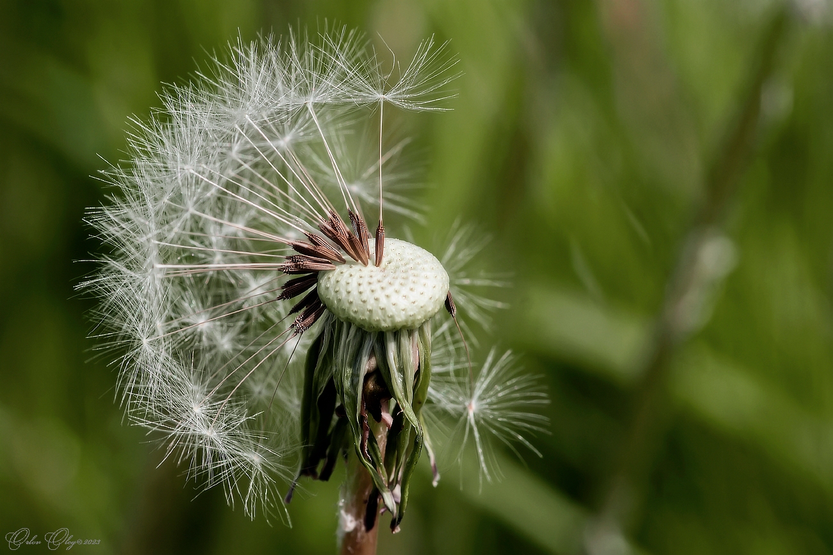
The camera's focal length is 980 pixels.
Comparing the dandelion flower receptacle dome at column 386, row 289 with the surface at column 491, row 379, the nearer to the camera is the dandelion flower receptacle dome at column 386, row 289.
A straight line from the dandelion flower receptacle dome at column 386, row 289 to the surface at column 329, row 254 would be 0.8 cm long.
Of the surface at column 329, row 254 and the surface at column 784, row 30, the shallower in depth is the surface at column 329, row 254.
The camera sees the surface at column 389, row 428 at a depth of 8.6 cm.
